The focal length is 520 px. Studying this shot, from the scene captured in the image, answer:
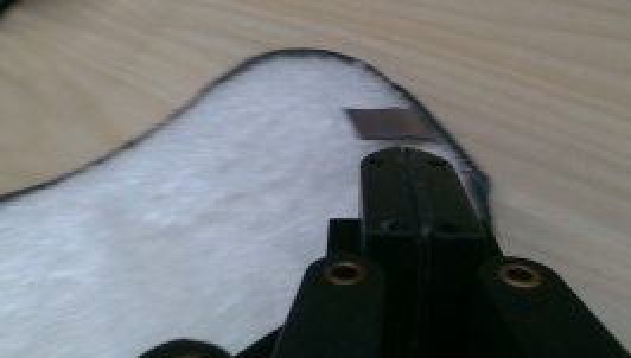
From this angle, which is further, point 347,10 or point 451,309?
point 347,10

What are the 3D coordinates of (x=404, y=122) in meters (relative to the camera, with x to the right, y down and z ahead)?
(0.027, -0.017, 0.152)

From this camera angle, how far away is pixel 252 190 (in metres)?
0.148

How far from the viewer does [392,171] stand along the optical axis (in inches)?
3.73

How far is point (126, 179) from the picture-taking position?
0.156m

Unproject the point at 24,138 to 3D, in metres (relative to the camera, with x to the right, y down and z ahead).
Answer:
(-0.093, -0.013, 0.171)

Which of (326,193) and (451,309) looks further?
(326,193)

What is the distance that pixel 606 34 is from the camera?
0.537 ft

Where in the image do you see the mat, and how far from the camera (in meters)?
(145,259), 0.144 meters

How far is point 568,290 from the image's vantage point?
2.56 inches

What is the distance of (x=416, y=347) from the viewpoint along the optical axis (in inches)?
3.10

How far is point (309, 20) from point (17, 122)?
0.336 feet

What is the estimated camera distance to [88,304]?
0.140 meters

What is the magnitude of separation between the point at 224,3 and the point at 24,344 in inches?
4.90

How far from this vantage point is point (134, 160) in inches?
6.27

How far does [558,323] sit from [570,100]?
0.116 meters

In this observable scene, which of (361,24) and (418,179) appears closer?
(418,179)

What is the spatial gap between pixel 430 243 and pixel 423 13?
0.124 meters

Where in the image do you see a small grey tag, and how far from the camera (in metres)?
(387, 122), 0.152 metres
